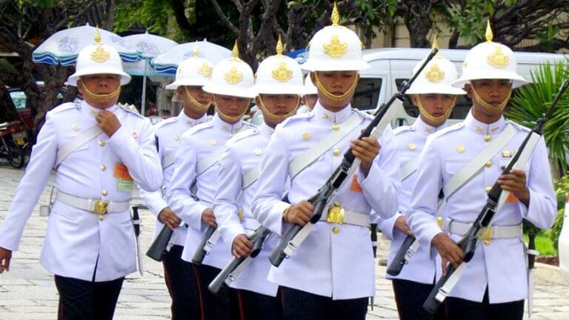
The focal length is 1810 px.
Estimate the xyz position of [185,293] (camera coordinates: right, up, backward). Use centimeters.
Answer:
(-61, -83, -1120)

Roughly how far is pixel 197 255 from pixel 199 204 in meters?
0.52

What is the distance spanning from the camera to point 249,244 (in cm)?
933

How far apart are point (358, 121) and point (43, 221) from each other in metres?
14.7

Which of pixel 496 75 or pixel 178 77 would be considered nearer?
pixel 496 75

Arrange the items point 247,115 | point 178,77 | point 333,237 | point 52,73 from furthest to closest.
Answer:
point 52,73 > point 247,115 > point 178,77 > point 333,237

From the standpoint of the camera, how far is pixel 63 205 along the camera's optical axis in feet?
32.5

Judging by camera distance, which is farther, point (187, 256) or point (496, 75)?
point (187, 256)

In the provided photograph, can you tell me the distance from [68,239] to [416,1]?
21581mm

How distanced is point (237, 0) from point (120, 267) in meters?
20.0

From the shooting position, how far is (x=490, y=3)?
76.9 feet

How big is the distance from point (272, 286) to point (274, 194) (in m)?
1.23

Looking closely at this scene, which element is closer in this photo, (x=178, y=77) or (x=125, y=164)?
(x=125, y=164)

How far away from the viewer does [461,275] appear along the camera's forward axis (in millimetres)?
8335

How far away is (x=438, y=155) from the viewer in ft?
28.4

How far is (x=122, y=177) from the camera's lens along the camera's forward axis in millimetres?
9976

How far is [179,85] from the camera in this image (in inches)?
505

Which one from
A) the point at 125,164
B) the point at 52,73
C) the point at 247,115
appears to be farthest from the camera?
the point at 52,73

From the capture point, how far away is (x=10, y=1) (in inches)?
1446

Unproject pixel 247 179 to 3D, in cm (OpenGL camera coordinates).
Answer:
(-21, -11, -1006)

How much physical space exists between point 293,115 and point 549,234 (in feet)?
30.7

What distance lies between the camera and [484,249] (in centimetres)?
838

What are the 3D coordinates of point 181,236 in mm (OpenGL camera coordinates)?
(-658, -491, -11616)
